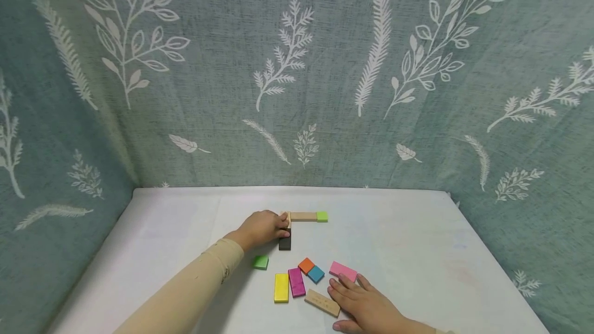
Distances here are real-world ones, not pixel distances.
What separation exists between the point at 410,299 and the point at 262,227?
373 mm

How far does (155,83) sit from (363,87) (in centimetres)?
48.0

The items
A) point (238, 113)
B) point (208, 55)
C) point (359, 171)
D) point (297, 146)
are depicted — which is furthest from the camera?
point (359, 171)

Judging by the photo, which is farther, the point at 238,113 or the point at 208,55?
the point at 238,113

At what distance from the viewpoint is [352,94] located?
55.9cm

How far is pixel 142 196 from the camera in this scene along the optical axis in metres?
0.658

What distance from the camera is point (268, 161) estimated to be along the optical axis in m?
0.664

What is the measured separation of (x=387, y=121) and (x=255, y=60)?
14.66 inches

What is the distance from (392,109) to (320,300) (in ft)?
1.741

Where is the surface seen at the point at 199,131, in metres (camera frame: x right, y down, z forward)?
(-0.276, -0.104, 0.589)

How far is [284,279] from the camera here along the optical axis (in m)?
0.499

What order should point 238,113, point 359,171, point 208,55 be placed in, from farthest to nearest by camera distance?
point 359,171
point 238,113
point 208,55

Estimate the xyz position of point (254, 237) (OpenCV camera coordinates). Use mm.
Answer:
(-107, 169, 482)

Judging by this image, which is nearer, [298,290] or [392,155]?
[298,290]

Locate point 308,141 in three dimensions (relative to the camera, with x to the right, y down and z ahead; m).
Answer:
(0.012, -0.078, 0.632)

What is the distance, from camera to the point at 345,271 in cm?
52.4

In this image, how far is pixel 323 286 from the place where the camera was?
502 mm

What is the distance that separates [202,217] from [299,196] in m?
0.285

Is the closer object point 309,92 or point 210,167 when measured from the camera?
point 309,92

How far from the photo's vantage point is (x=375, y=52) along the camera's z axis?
499 mm

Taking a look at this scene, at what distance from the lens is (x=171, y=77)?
501 mm

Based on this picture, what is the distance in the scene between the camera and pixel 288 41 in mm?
474

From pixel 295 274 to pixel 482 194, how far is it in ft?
1.941
